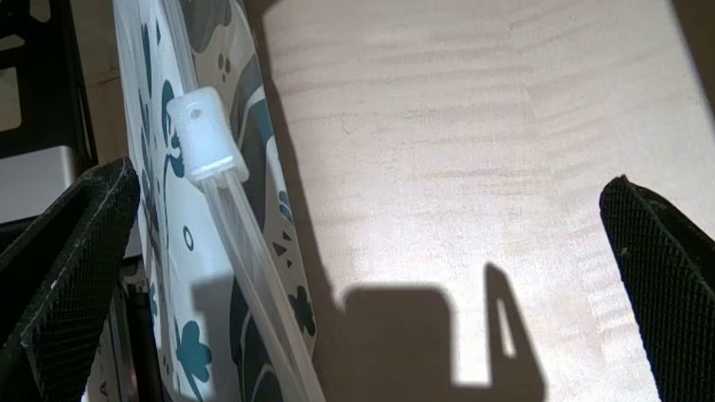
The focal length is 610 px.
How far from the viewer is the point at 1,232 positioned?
0.449 metres

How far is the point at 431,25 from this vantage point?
314mm

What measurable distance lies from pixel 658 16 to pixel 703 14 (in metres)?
0.021

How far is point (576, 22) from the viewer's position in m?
0.309

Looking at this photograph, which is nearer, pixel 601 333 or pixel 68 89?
pixel 601 333

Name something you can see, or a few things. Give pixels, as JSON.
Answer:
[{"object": "white slider clip", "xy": [206, 139]}]

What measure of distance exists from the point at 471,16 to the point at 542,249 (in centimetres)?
12.2

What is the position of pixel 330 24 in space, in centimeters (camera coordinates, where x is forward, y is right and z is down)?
(32.0, -1.5, -9.3)

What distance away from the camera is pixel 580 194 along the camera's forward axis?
29.2 centimetres

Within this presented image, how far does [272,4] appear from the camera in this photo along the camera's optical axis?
325mm

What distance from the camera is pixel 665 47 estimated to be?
0.304 metres

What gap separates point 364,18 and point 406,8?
0.022 metres

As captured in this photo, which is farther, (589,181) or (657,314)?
(589,181)

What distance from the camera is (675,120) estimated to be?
0.973ft

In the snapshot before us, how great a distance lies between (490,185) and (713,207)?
0.100 metres

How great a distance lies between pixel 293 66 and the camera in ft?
1.039

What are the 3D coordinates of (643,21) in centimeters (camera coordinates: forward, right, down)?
(30.7, 13.9, -8.8)
